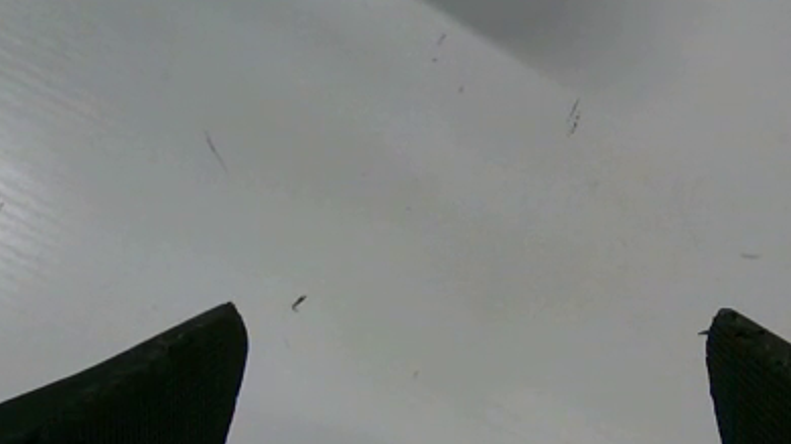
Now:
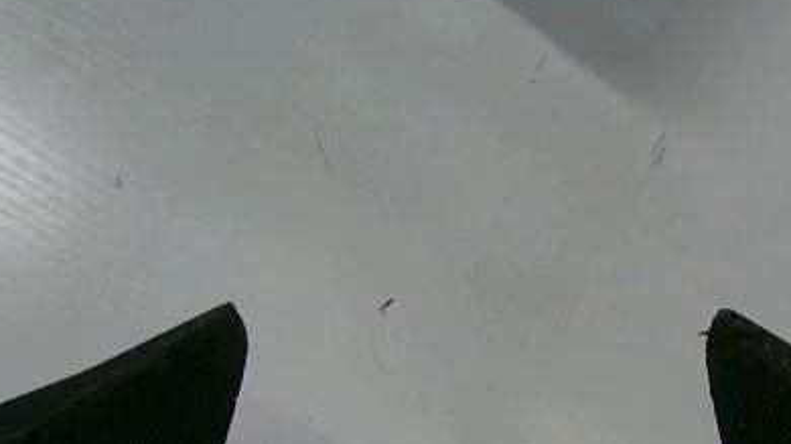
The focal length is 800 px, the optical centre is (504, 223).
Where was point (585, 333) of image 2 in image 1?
[511, 310]
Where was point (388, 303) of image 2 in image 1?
[300, 300]
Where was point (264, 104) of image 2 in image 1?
[149, 108]
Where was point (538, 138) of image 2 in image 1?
[445, 117]
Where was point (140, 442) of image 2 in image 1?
on the gripper
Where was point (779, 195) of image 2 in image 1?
[703, 152]
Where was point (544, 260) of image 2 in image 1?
[462, 240]
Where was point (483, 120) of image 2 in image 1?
[385, 104]
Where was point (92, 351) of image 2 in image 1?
out of view
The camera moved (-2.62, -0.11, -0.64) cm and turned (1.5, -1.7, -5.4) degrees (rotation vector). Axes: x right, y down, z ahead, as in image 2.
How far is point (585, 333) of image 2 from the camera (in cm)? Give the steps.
Match in image 1: (511, 310)
Lens distortion: small
Without the rotation = (511, 310) rotated by (-1.5, 1.7, 5.4) degrees = (526, 333)
Shift in x = 526 - 585 = -59 px
Pixels from centre = 526 - 504 = 22 px
Depth = (focal length × move right - pixels from centre × move ahead) / shift = (800 × (-2.62) - 22 × (-0.64)) / (-59) = (-2096 - (-14.08)) / (-59) = -2081.92 / (-59) = 35.3 cm
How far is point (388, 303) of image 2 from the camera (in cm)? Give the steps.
Match in image 1: (300, 300)
Lens distortion: small
Without the rotation = (300, 300) rotated by (-1.5, 1.7, 5.4) degrees = (317, 302)
Shift in x = 317 - 388 = -71 px
Pixels from centre = 317 - 504 = -187 px
Depth = (focal length × move right - pixels from centre × move ahead) / shift = (800 × (-2.62) - (-187) × (-0.64)) / (-71) = (-2096 - 119.68) / (-71) = -2215.68 / (-71) = 31.2 cm
